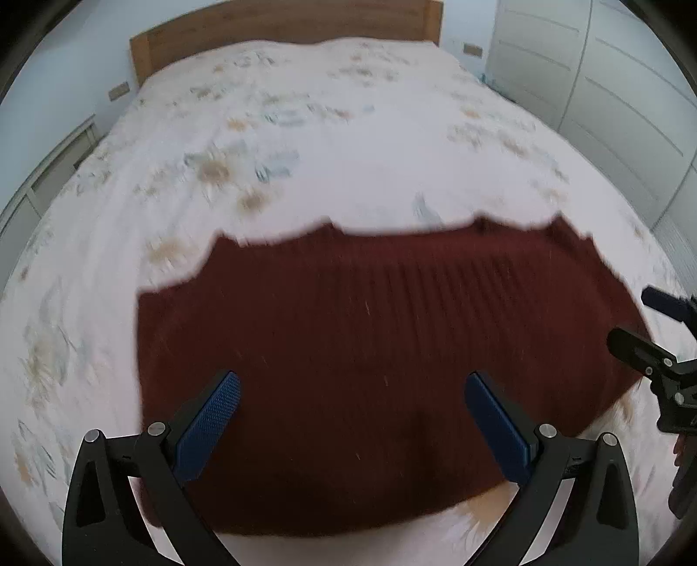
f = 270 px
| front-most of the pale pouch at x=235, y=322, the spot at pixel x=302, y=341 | Not in this picture |
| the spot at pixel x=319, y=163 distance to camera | 339 mm |
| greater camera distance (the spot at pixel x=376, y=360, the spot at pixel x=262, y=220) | The spot at pixel x=262, y=220 |
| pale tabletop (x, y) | Not visible |
